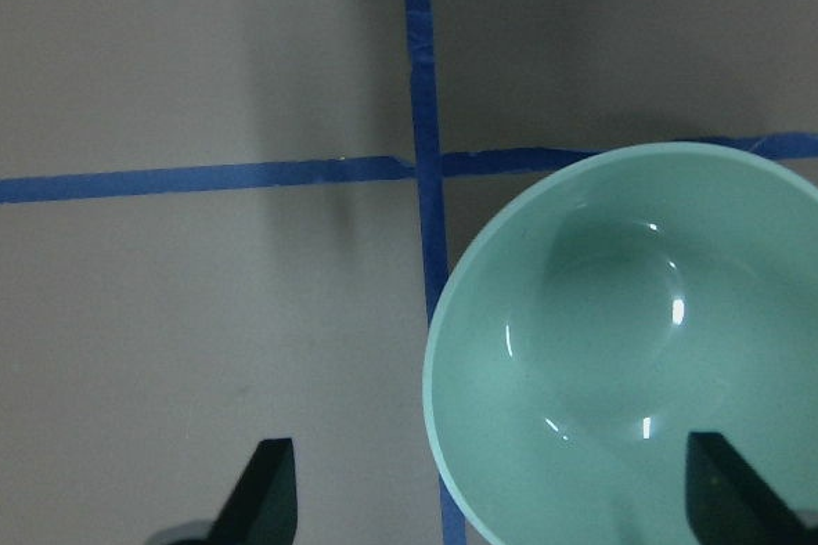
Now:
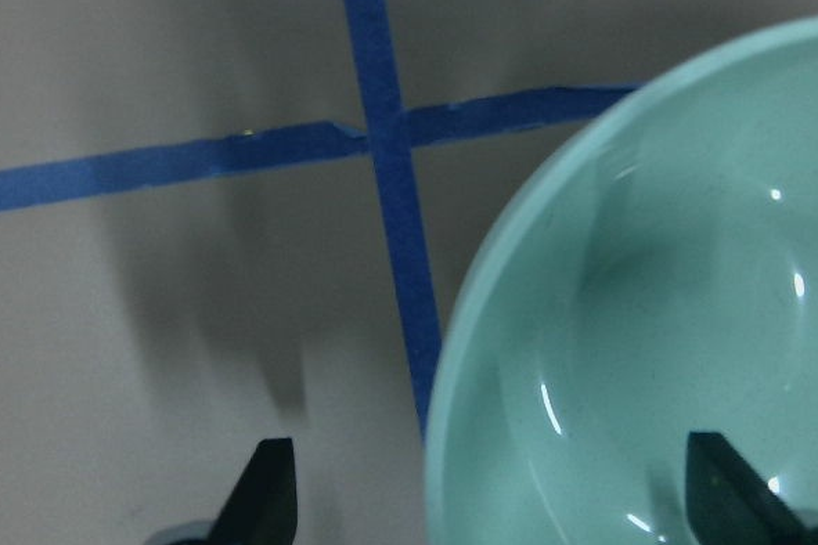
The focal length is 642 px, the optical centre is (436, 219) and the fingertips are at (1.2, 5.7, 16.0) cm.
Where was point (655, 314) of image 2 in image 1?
[591, 303]
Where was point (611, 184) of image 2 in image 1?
[566, 214]
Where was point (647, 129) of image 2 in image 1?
[593, 181]
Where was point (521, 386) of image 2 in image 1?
[496, 337]
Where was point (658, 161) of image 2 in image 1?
[599, 203]
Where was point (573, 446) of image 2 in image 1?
[527, 381]
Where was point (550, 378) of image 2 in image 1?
[516, 336]
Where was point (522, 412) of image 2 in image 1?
[495, 354]
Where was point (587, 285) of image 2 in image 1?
[547, 278]
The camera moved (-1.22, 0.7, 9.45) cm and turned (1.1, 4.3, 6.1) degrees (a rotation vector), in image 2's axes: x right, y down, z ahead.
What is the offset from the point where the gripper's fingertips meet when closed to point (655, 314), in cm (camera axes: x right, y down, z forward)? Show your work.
Match in image 1: (591, 303)
Lens distortion: small
Corrected for the turn = (591, 303) rotated by (-1.1, -4.3, -6.1) degrees = (550, 300)
Disparity in x = 550 - 655 = -105 px
Pixels from centre = 550 - 436 = 114 px
Depth = (focal length × move right - pixels from centre × move ahead) / disparity = (642 × (-1.22) - 114 × 9.45) / (-105) = (-783.24 - 1077.3) / (-105) = -1860.54 / (-105) = 17.7 cm
Right of the camera = (x - centre x) × depth / focal length = (655 - 436) × 17.7 / 642 = 6.0 cm
Down from the camera = (y - centre y) × depth / focal length = (314 - 219) × 17.7 / 642 = 2.6 cm
From the fingertips = (right, down, depth) - fingertips = (6.0, 2.6, 17.7) - (1.2, 5.7, 16.0) = (4.8, -3.1, 1.7) cm
Between the fingers? no
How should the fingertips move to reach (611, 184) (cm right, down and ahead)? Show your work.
Match in image 1: (566, 214)
Lens distortion: small
Corrected for the turn = (566, 214) rotated by (-1.1, -4.3, -6.1) degrees = (516, 215)
Disparity in x = 516 - 611 = -95 px
Pixels from centre = 516 - 436 = 80 px
Depth = (focal length × move right - pixels from centre × move ahead) / disparity = (642 × (-1.22) - 80 × 9.45) / (-95) = (-783.24 - 756) / (-95) = -1539.24 / (-95) = 16.2 cm
Right of the camera = (x - centre x) × depth / focal length = (611 - 436) × 16.2 / 642 = 4.4 cm
Down from the camera = (y - centre y) × depth / focal length = (184 - 219) × 16.2 / 642 = -0.9 cm
From the fingertips = (right, down, depth) - fingertips = (4.4, -0.9, 16.2) - (1.2, 5.7, 16.0) = (3.2, -6.6, 0.2) cm
Between the fingers? no
